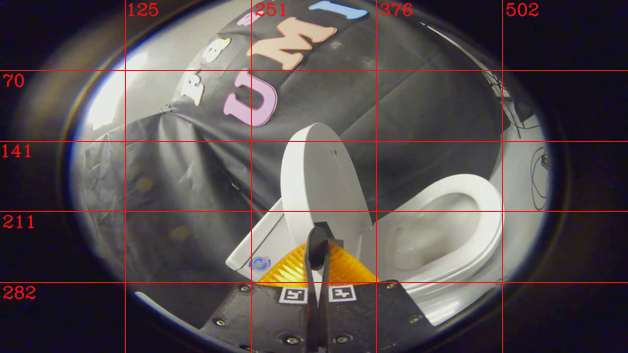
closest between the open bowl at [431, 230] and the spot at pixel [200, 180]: the open bowl at [431, 230]
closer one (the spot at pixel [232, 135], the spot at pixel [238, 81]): the spot at pixel [238, 81]
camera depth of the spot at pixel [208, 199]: 65.3 centimetres
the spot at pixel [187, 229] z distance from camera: 55.5 centimetres
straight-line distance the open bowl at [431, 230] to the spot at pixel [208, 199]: 91.4 centimetres
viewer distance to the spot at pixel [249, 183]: 80.0 centimetres
